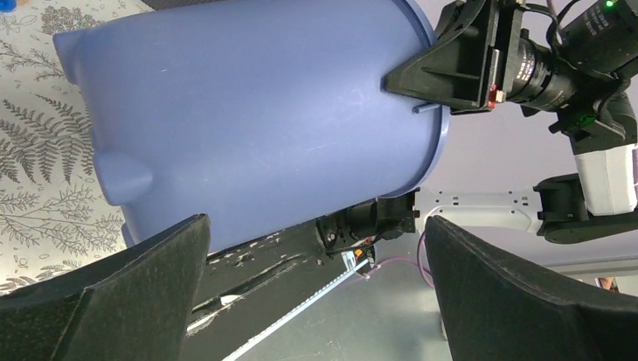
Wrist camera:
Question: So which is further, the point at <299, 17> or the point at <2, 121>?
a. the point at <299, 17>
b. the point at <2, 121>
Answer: b.

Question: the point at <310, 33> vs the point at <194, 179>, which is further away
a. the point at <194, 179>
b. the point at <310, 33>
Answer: b.

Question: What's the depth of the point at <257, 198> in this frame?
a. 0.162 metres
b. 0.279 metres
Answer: b.

